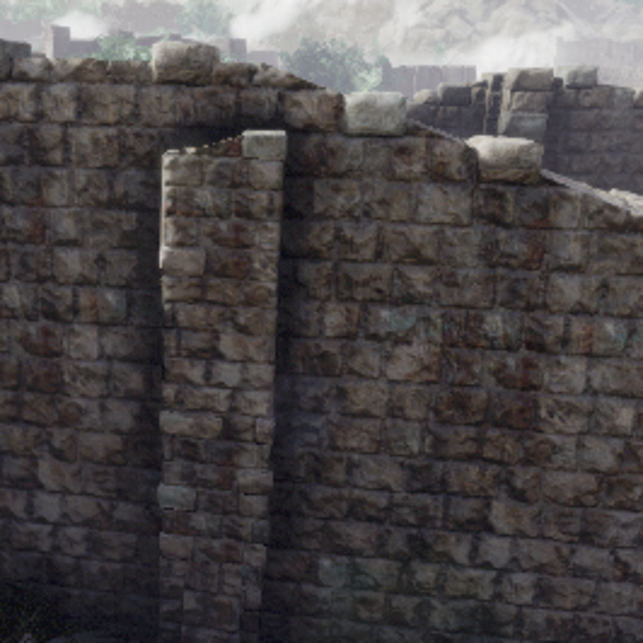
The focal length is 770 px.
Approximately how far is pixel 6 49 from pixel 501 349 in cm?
654

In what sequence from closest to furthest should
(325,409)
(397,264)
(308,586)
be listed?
(397,264) < (325,409) < (308,586)

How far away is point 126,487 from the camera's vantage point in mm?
9868

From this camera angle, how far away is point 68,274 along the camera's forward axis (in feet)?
29.5

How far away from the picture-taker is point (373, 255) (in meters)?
8.84

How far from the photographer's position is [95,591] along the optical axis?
10.4 meters

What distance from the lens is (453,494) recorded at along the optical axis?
9764 millimetres

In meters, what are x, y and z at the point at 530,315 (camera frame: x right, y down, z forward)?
(2.30, -0.10, 9.04)

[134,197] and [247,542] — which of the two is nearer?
[134,197]

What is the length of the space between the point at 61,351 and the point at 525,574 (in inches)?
249

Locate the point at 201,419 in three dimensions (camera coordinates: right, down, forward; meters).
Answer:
(-1.44, 1.13, 9.05)

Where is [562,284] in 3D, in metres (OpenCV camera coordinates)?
(2.61, -0.45, 8.91)

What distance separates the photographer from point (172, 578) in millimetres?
9858

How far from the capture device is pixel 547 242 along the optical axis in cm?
878

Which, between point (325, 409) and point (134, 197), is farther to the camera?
point (325, 409)

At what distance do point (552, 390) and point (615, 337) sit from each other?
905mm

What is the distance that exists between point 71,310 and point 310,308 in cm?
290

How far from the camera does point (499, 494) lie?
975 cm

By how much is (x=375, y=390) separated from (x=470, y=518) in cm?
201

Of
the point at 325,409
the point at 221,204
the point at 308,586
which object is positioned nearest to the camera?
the point at 221,204

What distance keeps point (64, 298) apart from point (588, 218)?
604cm

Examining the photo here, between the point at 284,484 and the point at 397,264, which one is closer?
the point at 397,264

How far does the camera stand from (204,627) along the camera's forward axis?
9938 mm
